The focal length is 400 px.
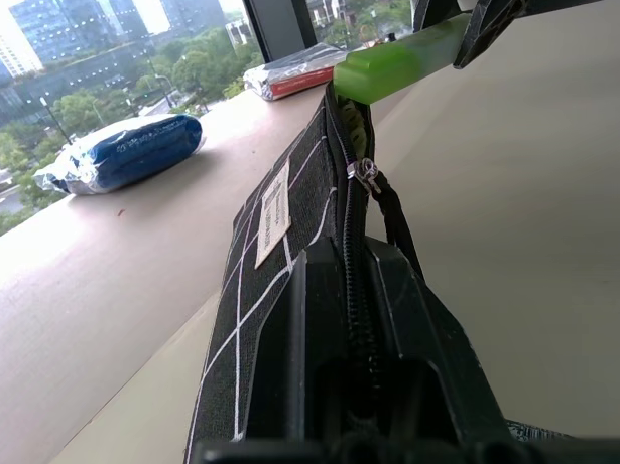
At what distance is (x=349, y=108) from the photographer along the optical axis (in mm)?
140

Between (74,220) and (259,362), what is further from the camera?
(74,220)

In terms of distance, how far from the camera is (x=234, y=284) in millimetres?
193

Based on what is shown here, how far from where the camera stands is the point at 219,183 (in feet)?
1.39

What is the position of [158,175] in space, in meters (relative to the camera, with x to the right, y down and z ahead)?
(-0.195, -0.072, 0.521)

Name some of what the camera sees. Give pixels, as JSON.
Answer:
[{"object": "black pull cord", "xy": [394, 214]}]

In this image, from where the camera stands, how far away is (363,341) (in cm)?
6.9

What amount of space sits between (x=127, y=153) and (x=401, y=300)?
19.41 inches

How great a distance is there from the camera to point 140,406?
0.20 meters

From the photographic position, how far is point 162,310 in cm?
26.8

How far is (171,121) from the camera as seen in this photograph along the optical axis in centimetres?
51.7

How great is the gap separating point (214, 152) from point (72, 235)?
0.19 meters

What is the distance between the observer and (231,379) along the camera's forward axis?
137 mm

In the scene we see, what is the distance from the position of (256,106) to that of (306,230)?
572 mm

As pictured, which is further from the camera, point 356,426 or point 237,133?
point 237,133

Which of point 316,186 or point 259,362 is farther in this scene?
point 316,186

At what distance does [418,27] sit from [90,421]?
26.3 centimetres

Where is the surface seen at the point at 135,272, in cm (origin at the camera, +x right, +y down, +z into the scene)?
(-14.0, 3.3, 32.4)
